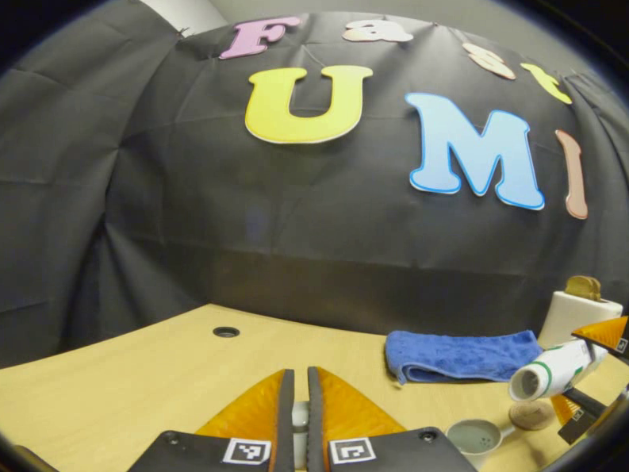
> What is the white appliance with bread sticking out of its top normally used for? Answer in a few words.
Toasting slices of bread
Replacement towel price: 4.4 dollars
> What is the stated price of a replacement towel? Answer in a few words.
4.4 dollars
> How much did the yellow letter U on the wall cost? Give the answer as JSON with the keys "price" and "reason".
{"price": null, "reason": "The photo can't show what the letter cost."}
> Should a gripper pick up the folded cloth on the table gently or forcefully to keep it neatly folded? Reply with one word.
Gently
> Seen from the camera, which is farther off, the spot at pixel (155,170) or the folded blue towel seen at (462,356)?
The spot at pixel (155,170).
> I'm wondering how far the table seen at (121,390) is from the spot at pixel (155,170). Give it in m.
0.639 m.
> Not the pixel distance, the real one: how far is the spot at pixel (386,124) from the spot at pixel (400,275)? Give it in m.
0.436 m.
